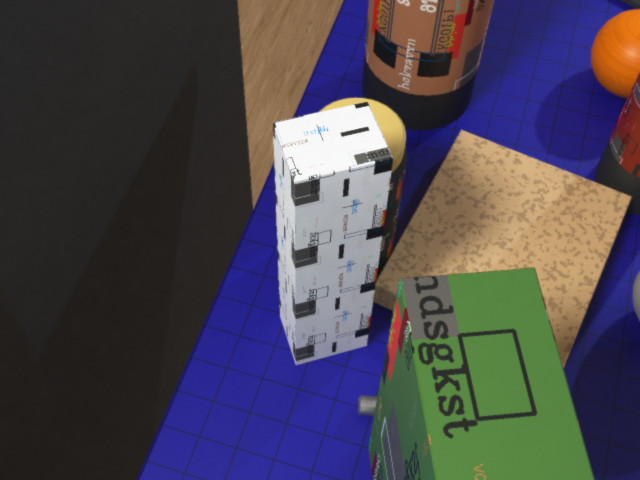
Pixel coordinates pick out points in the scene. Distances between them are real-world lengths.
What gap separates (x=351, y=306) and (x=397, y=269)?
2.81 inches

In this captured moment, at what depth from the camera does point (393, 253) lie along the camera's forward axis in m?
0.598

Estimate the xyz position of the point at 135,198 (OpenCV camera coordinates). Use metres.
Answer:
(-0.186, -0.042, 0.892)

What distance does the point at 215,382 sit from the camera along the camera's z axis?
0.568 meters

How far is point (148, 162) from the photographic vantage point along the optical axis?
90.1 cm

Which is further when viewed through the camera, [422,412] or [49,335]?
[49,335]

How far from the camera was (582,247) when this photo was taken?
603 millimetres

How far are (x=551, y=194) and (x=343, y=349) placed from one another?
188mm

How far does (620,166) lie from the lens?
622 millimetres

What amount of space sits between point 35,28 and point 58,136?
0.332 feet

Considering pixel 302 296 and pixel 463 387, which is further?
pixel 302 296

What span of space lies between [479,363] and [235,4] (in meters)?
0.778

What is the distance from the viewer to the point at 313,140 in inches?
16.67

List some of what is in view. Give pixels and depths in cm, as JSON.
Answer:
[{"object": "box", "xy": [511, 229], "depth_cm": 61.0}]

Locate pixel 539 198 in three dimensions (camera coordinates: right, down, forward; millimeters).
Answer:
(155, -29, 626)

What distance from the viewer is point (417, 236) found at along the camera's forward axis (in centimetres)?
60.6

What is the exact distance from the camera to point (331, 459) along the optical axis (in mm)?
541

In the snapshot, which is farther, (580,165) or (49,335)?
(49,335)
